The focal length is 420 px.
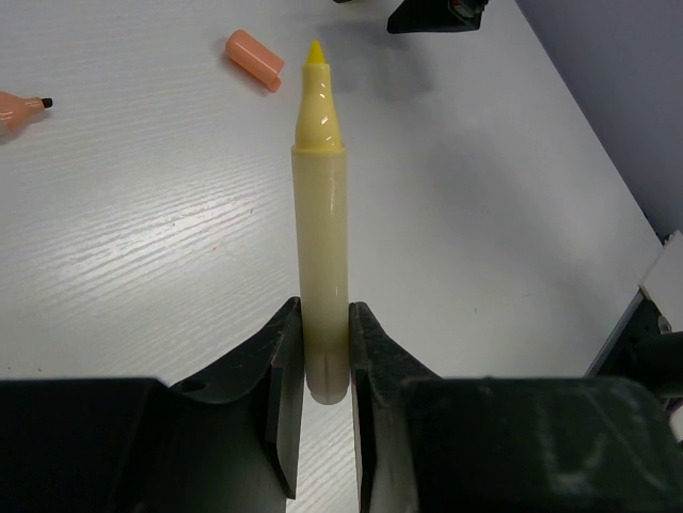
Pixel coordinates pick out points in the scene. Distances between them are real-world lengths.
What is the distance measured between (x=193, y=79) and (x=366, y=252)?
0.551 feet

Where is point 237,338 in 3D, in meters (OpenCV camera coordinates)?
(-0.062, 0.044, 0.241)

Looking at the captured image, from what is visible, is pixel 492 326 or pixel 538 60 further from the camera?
pixel 538 60

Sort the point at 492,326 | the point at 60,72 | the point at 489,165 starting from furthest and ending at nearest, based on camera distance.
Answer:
the point at 489,165, the point at 492,326, the point at 60,72

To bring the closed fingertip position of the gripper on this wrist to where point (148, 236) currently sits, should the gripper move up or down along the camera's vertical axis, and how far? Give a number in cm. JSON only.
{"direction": "up", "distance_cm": 3.1}

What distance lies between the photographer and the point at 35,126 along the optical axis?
8.69 inches

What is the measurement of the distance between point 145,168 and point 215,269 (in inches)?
2.84

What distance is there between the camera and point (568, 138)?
537 millimetres

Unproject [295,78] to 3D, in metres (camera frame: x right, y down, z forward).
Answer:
(-0.039, -0.144, 0.326)

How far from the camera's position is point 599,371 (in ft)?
1.344

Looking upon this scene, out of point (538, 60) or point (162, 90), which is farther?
point (538, 60)

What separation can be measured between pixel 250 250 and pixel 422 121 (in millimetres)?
223

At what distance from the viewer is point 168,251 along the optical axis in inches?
9.30

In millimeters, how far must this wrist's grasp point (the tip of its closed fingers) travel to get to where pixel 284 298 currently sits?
119

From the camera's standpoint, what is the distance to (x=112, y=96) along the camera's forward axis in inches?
9.75

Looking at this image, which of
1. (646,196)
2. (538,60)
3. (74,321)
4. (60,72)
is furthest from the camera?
(646,196)

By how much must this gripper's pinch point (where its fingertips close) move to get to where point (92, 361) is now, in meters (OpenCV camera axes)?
(-0.117, 0.032, 0.052)

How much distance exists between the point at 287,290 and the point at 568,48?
609mm

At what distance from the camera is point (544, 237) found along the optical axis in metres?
0.436

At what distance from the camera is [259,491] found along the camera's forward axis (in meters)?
0.062

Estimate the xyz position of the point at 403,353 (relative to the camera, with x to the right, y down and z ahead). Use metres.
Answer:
(0.013, 0.020, 0.095)

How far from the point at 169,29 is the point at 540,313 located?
38.4 centimetres

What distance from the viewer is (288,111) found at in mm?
313

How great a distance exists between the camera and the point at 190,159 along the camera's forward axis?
0.261 m

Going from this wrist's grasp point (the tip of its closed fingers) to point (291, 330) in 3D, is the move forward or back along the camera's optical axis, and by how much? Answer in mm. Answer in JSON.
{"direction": "back", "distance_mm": 37}

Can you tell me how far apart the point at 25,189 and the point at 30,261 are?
0.038 metres
